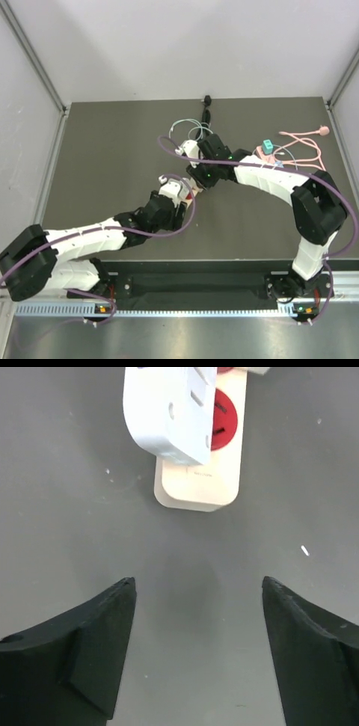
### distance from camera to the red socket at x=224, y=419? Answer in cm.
15.7

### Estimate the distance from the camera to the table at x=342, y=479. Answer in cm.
19.5

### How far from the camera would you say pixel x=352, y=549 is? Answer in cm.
19.4

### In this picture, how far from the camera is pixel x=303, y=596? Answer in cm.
19.4

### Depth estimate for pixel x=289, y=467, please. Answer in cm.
19.5

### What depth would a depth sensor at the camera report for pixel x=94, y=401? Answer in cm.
19.6

